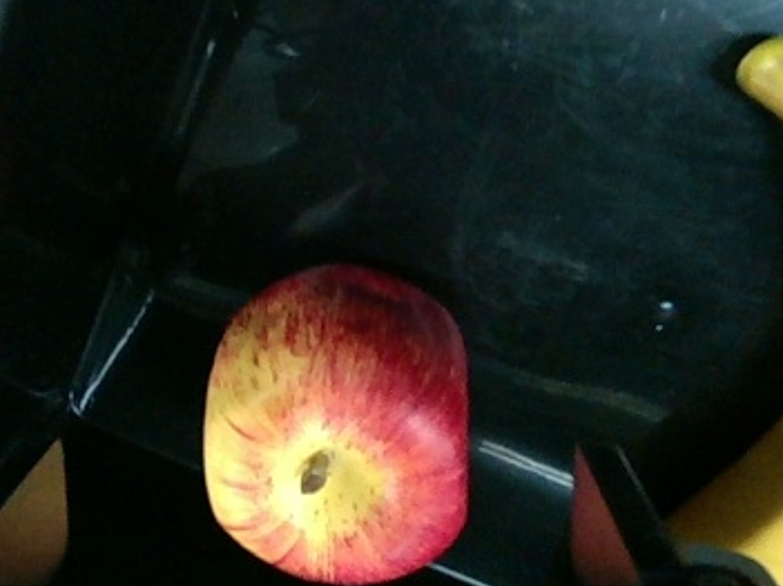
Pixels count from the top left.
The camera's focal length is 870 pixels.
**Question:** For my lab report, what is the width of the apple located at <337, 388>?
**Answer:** Approximately 5.8 centimeters.

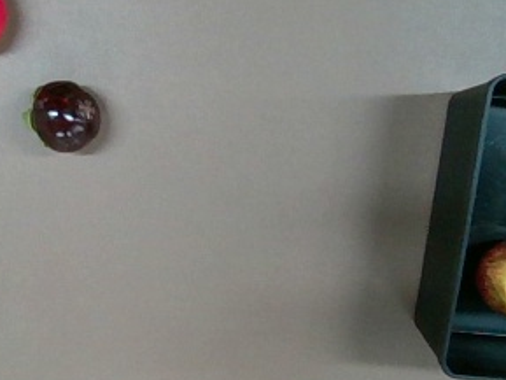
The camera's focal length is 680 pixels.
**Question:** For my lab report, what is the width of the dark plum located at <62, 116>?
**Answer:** Approximately 5.8 centimeters.

